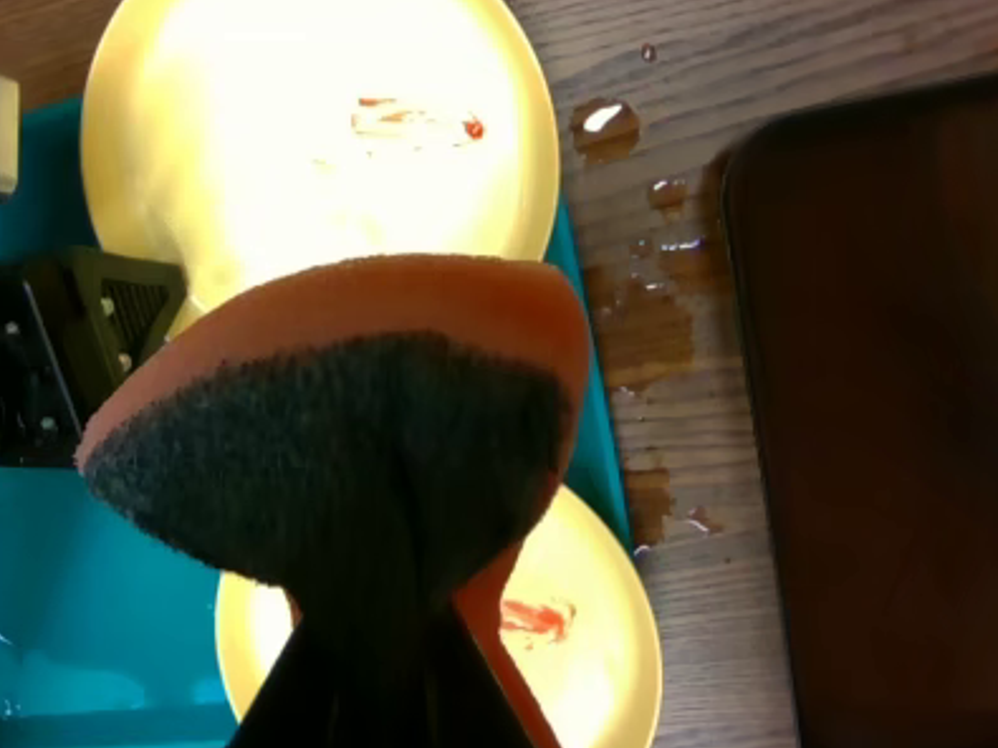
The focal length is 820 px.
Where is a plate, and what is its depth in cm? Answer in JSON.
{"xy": [322, 112], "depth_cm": 32.1}
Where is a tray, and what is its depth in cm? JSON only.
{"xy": [29, 653], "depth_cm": 42.2}
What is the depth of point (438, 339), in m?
0.085
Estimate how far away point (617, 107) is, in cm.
30.8
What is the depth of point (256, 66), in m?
0.316
